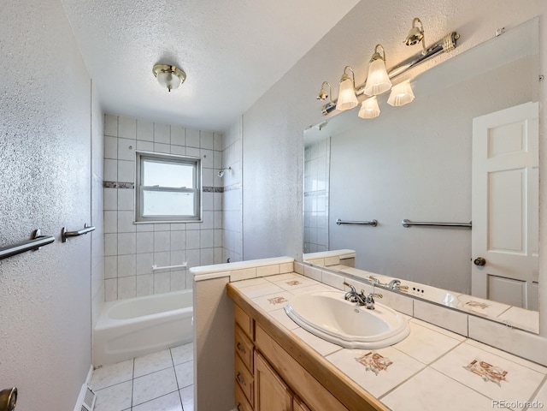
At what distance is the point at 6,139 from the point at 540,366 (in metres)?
1.69

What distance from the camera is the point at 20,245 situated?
656mm

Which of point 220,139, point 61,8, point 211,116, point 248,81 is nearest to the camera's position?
point 61,8

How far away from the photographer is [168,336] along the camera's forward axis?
2.20 meters

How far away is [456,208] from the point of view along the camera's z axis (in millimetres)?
879

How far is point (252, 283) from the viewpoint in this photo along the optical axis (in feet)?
4.57

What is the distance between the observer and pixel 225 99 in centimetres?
221

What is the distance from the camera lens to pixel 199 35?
1398 mm

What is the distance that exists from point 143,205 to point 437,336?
2969 mm

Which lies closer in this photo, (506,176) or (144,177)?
(506,176)

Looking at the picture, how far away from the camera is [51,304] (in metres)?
1.04

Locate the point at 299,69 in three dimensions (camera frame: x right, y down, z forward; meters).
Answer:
(0.19, -0.98, 1.66)

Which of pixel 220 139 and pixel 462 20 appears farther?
pixel 220 139

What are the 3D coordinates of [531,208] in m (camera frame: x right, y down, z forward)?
(0.77, 0.01, 0.69)

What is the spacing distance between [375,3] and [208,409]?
2410 mm

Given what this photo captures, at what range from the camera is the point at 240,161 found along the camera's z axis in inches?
101

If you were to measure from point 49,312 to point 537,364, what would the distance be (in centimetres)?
176

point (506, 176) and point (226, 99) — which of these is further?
point (226, 99)

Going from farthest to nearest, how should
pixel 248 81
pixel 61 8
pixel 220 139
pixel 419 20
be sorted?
pixel 220 139 → pixel 248 81 → pixel 61 8 → pixel 419 20

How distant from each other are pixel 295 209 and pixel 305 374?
3.53ft

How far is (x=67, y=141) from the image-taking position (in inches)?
49.9

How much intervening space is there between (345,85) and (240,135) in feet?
5.16

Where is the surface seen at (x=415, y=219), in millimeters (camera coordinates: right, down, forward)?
(626, 62, 1012)
